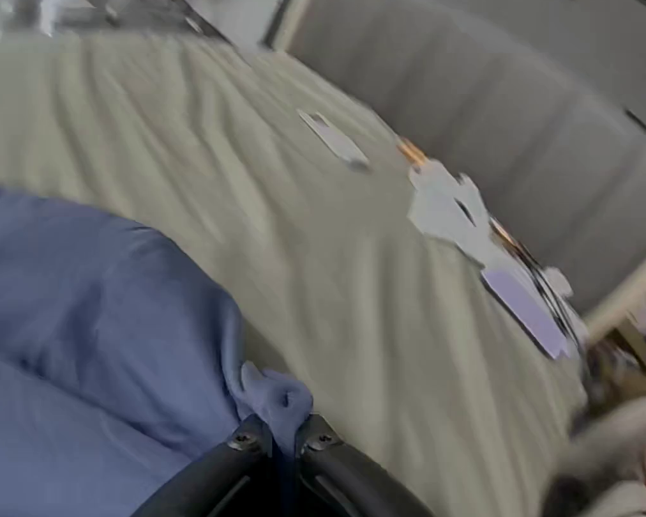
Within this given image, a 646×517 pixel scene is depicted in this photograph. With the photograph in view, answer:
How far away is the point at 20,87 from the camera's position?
1.153ft

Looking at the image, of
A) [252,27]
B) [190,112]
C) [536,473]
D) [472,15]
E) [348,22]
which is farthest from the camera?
[252,27]

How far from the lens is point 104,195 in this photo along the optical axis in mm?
291

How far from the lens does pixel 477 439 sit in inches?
11.15

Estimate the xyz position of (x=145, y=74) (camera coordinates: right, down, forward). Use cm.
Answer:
(-29.8, -31.9, 52.1)

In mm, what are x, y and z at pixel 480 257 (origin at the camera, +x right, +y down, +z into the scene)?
(245, -1, 535)

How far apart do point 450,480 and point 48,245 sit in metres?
0.339

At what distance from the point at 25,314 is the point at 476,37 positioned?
84.8 centimetres

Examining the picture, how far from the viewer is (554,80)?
561 millimetres

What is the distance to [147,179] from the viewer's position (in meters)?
0.333

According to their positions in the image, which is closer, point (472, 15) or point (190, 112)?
point (190, 112)

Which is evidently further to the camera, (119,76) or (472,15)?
(472,15)

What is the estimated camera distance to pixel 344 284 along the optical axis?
0.352 meters

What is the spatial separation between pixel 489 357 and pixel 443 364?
8.5 centimetres

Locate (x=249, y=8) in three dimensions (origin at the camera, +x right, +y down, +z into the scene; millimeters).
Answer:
(-537, -2011, 2434)

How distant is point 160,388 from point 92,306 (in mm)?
66

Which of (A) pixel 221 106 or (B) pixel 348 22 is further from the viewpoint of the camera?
(B) pixel 348 22

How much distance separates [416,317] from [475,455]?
0.150 meters

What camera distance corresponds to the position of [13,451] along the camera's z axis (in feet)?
0.367

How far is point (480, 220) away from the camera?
2.072 feet

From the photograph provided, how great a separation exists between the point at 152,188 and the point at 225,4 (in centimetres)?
333.9

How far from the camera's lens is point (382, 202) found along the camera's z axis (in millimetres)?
520

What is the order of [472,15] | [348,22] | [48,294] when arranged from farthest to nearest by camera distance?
[348,22] > [472,15] > [48,294]
